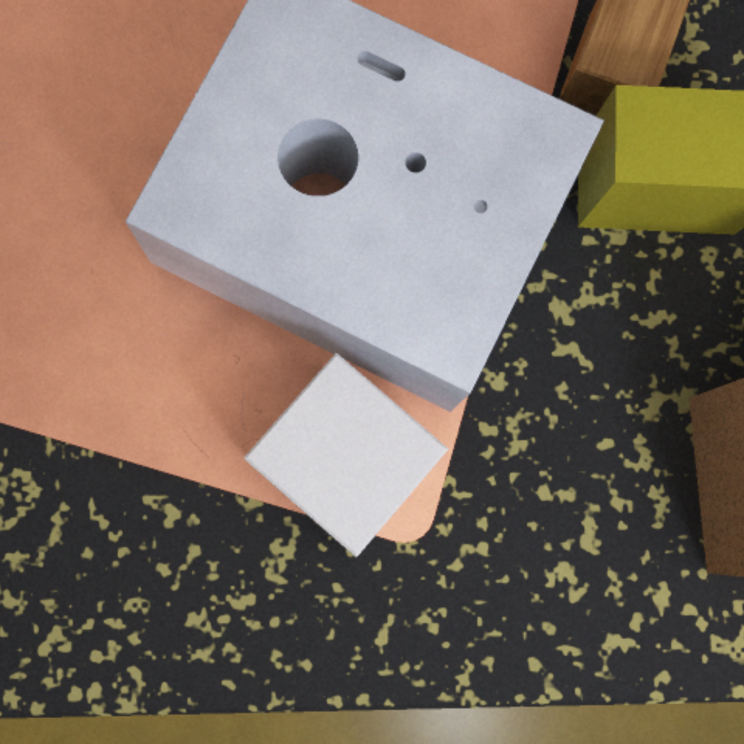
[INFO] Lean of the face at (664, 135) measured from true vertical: 90 deg
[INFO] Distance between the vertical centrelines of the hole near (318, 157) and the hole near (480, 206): 5.7 centimetres
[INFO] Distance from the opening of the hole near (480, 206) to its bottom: 0.3 centimetres
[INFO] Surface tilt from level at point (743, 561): 90 deg
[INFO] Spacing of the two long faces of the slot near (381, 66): 0.6 centimetres
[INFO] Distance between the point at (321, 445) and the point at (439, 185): 9.6 centimetres
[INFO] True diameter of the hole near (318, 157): 2.7 centimetres
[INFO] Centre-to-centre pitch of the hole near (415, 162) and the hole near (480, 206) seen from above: 2.6 centimetres
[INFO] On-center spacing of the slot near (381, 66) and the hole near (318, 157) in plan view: 3.9 centimetres
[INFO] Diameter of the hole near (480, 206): 0.5 centimetres
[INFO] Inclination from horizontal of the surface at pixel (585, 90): 90 deg
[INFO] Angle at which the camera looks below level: 81 deg
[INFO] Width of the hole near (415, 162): 0.7 centimetres
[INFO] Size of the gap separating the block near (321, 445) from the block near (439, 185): 0.6 centimetres
